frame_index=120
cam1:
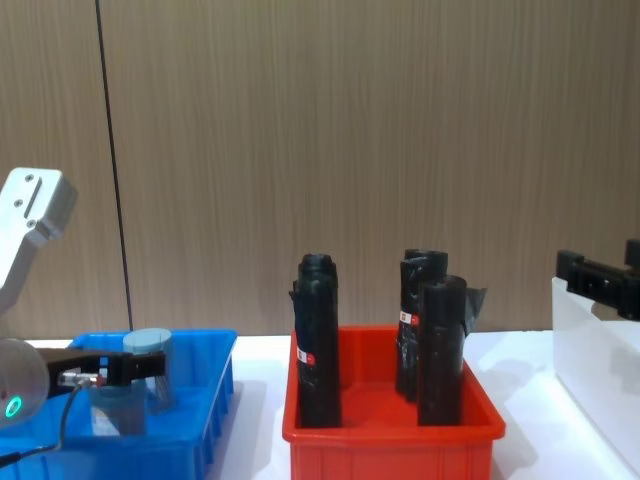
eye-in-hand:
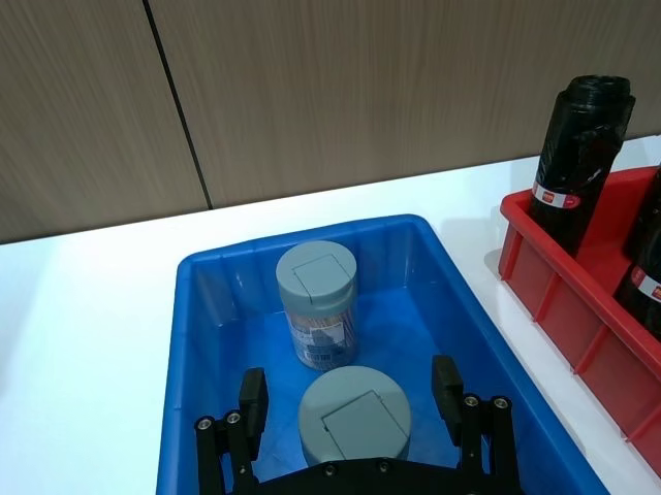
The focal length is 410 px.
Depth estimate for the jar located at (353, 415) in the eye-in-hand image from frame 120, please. Around 16.4cm.
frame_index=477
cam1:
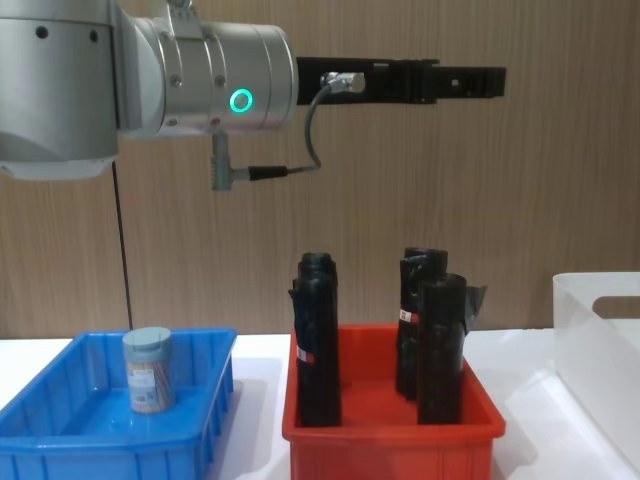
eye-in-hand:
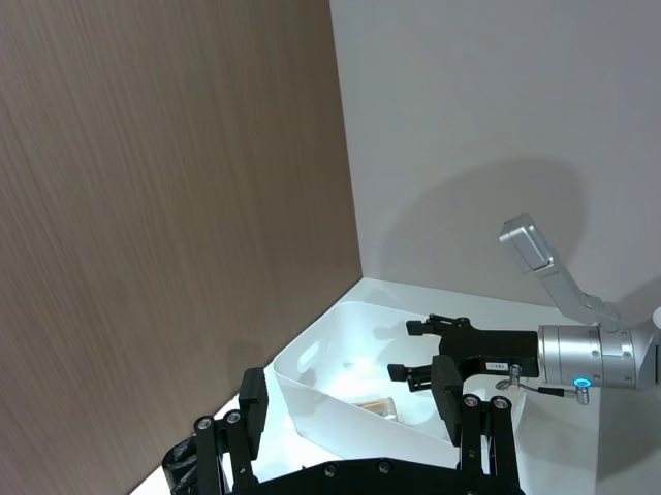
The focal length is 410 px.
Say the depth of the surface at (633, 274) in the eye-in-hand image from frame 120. Around 21.5cm.
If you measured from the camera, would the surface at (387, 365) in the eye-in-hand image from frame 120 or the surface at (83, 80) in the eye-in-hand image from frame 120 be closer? The surface at (387, 365) in the eye-in-hand image from frame 120.
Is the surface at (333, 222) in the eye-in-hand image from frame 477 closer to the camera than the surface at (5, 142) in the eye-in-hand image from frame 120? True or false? False.
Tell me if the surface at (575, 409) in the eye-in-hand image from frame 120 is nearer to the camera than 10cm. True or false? False.
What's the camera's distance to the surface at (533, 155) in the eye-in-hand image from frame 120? Around 49.8cm.
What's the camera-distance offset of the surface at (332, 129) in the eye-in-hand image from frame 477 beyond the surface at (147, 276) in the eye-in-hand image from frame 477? Around 29.3cm.
